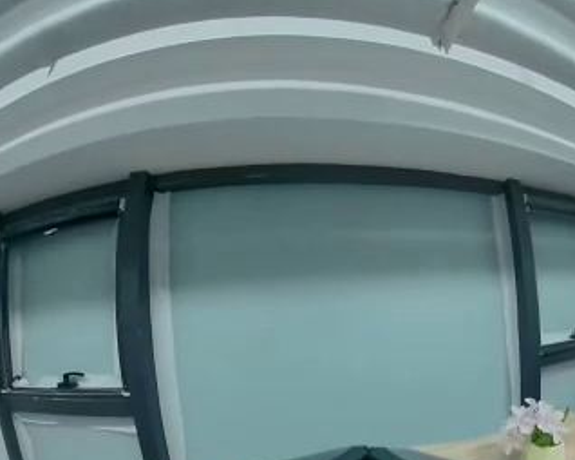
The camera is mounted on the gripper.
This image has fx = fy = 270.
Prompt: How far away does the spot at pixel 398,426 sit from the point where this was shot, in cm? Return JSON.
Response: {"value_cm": 82.0}

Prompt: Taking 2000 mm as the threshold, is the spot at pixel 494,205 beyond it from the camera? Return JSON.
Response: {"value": false}

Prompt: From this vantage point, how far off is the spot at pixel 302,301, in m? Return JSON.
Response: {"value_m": 1.008}

